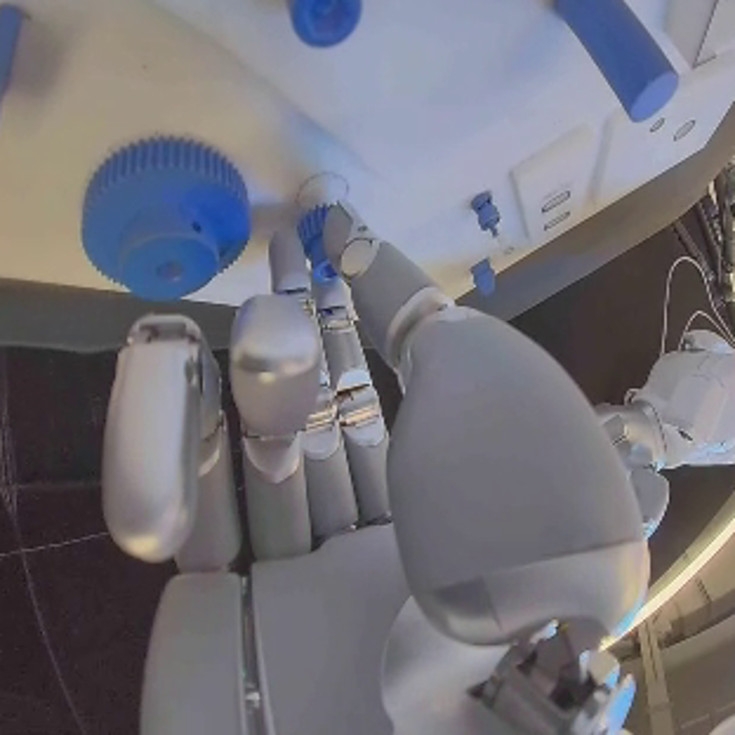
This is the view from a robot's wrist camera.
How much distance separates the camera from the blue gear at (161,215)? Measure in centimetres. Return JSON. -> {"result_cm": 8.5}
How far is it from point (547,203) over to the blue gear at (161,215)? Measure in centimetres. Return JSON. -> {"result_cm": 22.6}
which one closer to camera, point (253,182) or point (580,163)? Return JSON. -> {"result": "point (253,182)"}
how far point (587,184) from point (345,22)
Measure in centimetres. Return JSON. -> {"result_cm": 22.4}
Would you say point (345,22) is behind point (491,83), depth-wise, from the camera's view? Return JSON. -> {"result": false}
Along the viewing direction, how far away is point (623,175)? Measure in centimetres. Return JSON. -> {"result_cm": 18.3}
